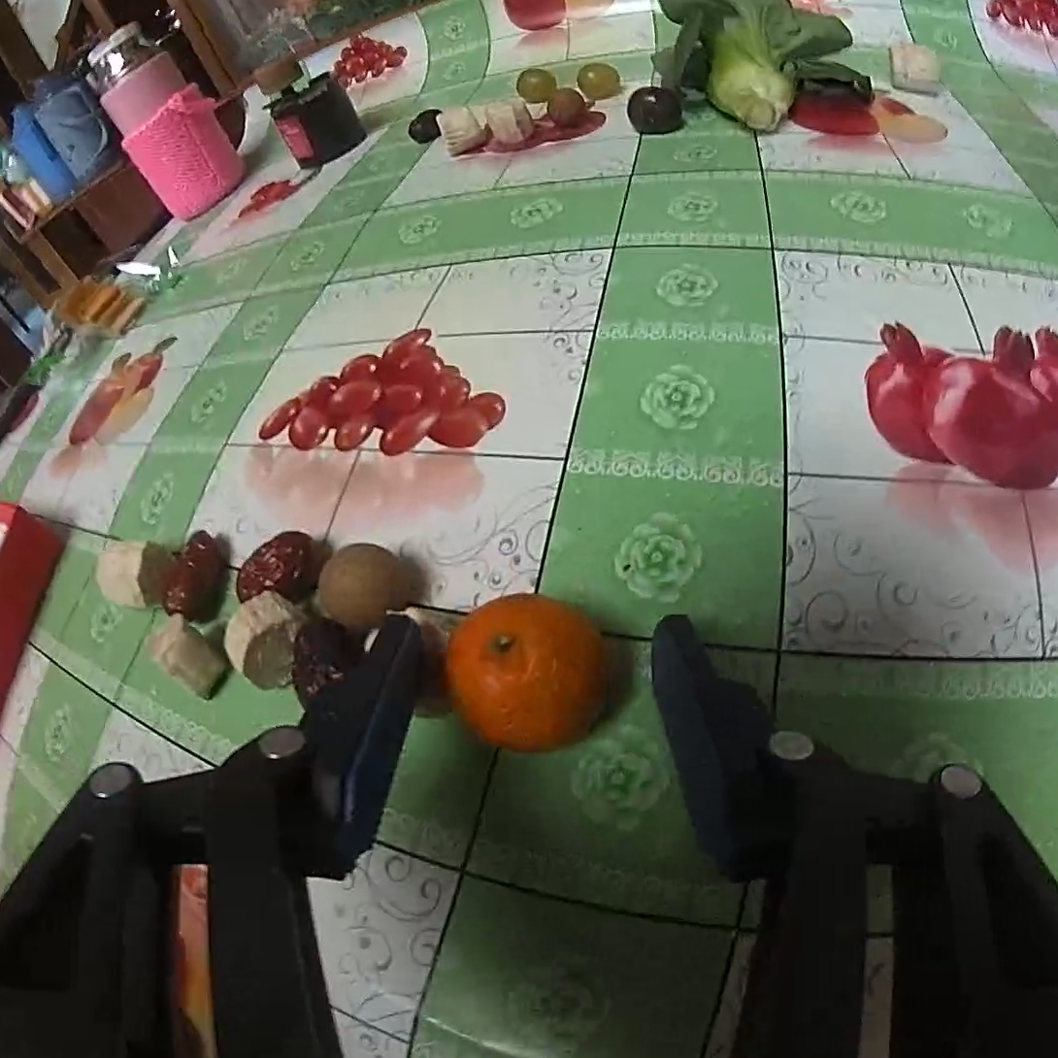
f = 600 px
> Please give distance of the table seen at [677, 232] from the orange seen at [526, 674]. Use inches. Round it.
7 inches
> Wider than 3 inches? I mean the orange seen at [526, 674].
No
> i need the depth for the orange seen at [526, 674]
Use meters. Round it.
0.10 meters
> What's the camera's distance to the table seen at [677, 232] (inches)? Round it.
8 inches
